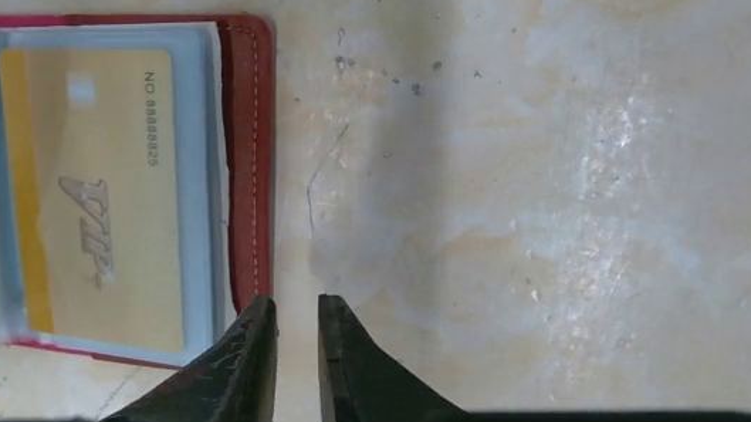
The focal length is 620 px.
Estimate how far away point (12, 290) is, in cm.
19.2
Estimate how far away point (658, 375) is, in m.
0.160
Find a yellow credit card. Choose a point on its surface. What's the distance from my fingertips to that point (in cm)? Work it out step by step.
Where the fingertips would meet: pixel (299, 305), depth ≈ 14.9 cm
Yellow credit card: pixel (87, 98), depth ≈ 16.8 cm
Forward = object depth - fingertip depth = 16.8 - 14.9 = 1.9 cm
Right of the fingertips ≈ -5.9 cm
Down from the fingertips ≈ -5.4 cm
Distance = √(forward² + right² + down²) = √(1.9² + (-5.9)² + (-5.4)²) = 8.2 cm
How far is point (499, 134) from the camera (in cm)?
15.6
